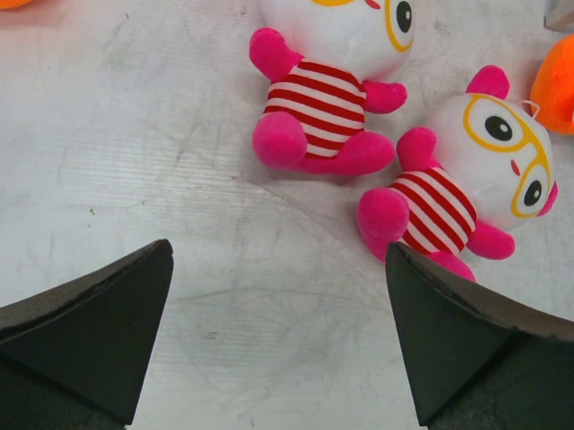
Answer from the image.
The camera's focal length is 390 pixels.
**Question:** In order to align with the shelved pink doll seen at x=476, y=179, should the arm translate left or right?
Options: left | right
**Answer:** right

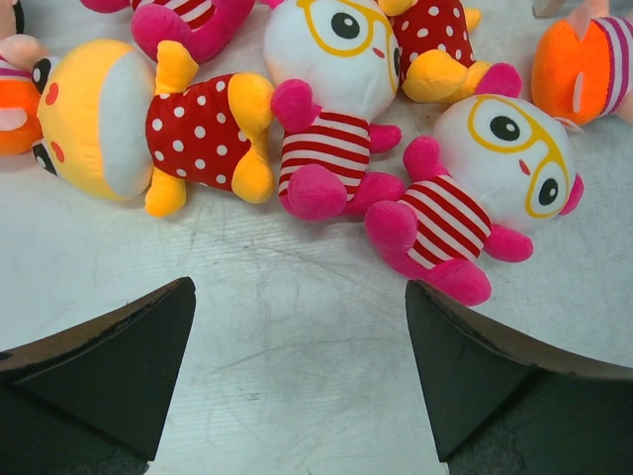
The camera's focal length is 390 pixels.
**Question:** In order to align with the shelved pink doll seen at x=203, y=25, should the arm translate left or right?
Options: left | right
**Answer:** left

